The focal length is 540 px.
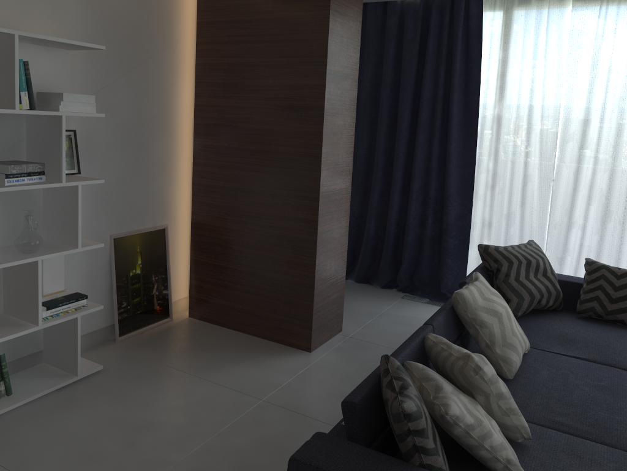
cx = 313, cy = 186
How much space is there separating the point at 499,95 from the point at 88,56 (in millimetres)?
3077

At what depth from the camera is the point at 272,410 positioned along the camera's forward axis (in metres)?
2.78

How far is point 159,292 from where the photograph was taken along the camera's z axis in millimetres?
3807

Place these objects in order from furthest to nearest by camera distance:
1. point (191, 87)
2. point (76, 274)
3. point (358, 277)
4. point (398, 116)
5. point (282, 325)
point (358, 277)
point (398, 116)
point (191, 87)
point (282, 325)
point (76, 274)

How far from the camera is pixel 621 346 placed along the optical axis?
9.85ft

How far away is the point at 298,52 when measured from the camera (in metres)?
3.36

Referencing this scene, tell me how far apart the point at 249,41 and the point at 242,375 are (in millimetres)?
2081

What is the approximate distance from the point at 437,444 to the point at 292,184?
6.70 feet

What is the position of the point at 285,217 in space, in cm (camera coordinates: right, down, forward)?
(-18, 20, 351)

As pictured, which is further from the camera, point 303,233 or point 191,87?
point 191,87

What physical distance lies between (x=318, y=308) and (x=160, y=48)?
6.65 ft

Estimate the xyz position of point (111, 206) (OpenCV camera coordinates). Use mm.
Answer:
(-1280, 125, 3420)

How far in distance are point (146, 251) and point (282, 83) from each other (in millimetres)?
1475

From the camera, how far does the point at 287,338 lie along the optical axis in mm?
3574

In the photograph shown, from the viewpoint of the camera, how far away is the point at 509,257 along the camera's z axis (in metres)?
3.49

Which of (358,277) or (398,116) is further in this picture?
(358,277)

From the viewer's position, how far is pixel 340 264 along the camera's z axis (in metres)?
3.74

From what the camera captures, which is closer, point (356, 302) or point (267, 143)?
point (267, 143)

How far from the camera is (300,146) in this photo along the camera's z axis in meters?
3.41

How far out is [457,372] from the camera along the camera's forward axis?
6.69ft

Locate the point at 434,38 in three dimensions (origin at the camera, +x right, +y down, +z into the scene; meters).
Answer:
(1.02, -1.26, 4.57)

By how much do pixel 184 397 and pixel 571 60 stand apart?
11.8 ft

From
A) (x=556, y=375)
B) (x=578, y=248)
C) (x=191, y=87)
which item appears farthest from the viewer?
(x=578, y=248)
